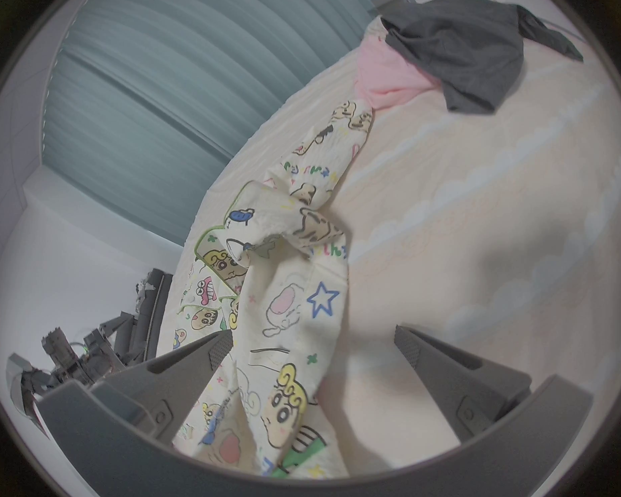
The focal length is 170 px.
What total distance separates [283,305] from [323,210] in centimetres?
10.2

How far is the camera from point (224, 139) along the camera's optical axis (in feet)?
3.801

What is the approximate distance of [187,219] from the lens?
174.0cm

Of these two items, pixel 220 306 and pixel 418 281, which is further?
pixel 220 306

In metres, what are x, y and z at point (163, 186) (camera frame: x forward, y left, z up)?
(1.350, 1.471, 0.619)

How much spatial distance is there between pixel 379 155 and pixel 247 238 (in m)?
0.150

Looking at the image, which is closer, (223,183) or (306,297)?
(306,297)

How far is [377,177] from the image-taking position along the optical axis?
0.148 meters

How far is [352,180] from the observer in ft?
0.554

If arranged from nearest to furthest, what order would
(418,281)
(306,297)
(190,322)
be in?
(418,281) < (306,297) < (190,322)

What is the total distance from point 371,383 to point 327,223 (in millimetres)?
118

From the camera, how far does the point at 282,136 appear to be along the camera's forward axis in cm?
42.9

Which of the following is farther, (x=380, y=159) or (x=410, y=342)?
(x=380, y=159)

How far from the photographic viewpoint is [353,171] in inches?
6.80

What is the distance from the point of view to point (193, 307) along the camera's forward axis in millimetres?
266

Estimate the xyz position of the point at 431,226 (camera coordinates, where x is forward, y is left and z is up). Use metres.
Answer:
(0.101, -0.081, 0.014)

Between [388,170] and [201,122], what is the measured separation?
1.541m

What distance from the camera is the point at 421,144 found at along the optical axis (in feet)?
0.418

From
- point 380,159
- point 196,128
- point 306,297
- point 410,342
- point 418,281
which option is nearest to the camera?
point 410,342

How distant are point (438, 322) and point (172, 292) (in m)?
0.918

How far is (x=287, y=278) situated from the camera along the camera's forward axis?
15.6cm

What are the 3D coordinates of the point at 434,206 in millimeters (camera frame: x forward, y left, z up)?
(104, -87, 29)

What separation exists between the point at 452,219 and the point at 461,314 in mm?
59
